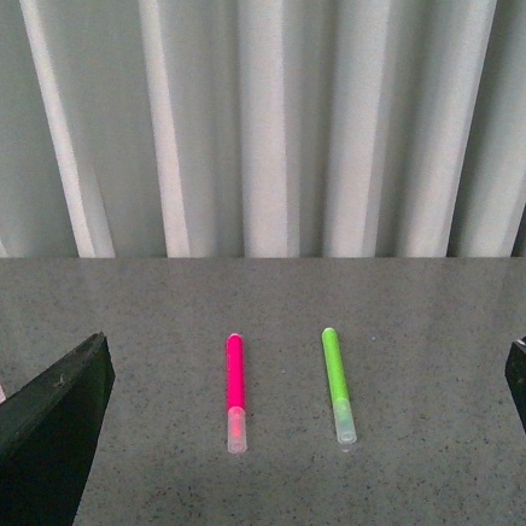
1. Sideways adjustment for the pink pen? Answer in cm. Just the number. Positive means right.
-3.3
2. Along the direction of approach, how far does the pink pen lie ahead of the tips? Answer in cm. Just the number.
23.7
